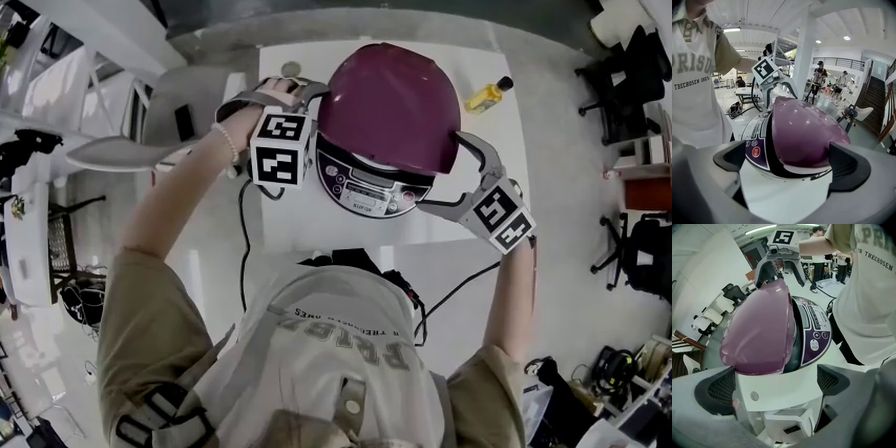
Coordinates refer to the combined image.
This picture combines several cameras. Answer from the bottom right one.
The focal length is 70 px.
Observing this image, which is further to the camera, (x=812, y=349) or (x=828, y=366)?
(x=812, y=349)

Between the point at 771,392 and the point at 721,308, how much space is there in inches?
117.15

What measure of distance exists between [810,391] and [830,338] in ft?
0.860

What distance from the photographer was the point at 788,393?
0.254 meters

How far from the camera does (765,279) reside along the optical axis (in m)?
0.175

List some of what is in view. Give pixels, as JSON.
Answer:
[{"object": "lid", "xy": [759, 329]}]

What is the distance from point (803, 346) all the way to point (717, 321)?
2.984m

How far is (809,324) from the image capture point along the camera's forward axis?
14.2 centimetres

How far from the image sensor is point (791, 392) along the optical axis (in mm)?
252

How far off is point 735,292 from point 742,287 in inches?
22.52

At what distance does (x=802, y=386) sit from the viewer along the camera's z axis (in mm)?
257

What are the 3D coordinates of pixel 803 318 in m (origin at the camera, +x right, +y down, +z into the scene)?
(0.044, -0.040, 0.148)

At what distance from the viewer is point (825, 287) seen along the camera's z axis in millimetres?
1627

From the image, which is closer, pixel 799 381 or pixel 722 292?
pixel 799 381

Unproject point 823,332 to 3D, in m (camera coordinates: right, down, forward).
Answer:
(0.087, -0.008, 0.137)

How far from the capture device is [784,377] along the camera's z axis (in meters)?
0.289

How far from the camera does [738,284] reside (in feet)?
5.094

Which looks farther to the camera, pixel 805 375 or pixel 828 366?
pixel 805 375
